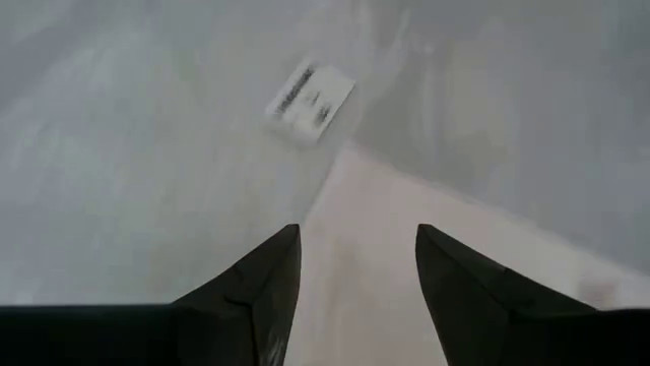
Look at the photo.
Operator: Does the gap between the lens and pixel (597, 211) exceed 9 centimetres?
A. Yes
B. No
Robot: A
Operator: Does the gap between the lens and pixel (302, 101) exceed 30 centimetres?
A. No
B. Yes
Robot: A
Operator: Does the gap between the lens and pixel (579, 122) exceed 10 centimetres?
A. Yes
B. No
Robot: A
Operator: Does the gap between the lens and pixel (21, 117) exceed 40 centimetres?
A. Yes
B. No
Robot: B
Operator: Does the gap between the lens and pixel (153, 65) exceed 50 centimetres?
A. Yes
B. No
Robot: B
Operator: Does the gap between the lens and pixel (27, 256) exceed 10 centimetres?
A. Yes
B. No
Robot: A
